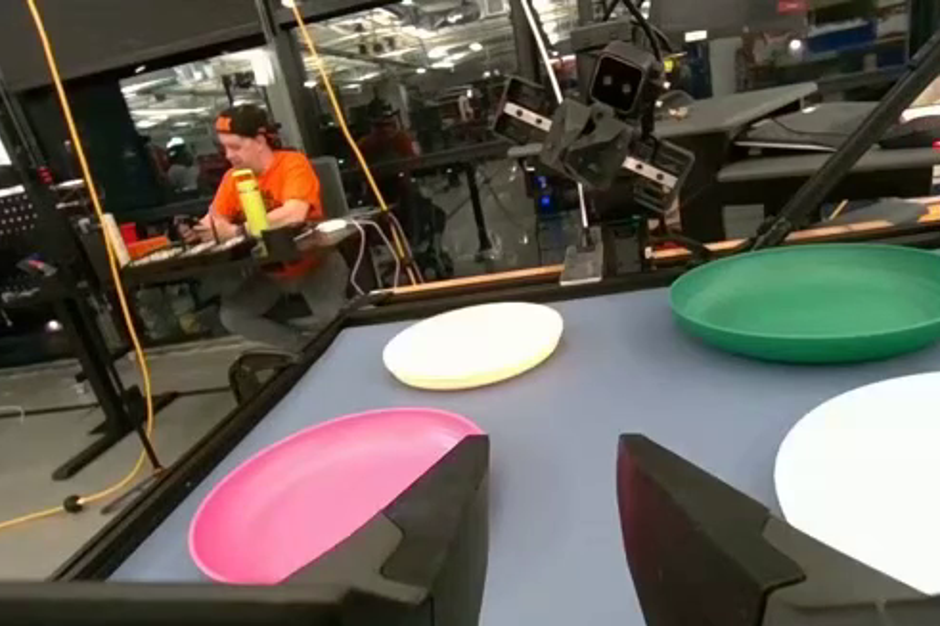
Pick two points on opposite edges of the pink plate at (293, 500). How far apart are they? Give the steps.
Real size ≈ 18.9 cm
Edges: (198, 564), (434, 410)
Size in the image = √((434 − 198)² + (564 − 410)²) = 282 px
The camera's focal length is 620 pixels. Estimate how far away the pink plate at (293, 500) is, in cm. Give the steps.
Depth = focal length × real size / size in the image = 620 × 18.9 / 282 = 41.6 cm
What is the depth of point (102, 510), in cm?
218.5
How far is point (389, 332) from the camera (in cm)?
75.9
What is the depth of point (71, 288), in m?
2.04
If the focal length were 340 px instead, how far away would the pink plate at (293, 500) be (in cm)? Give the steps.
Depth = focal length × real size / size in the image = 340 × 18.9 / 282 = 22.8 cm
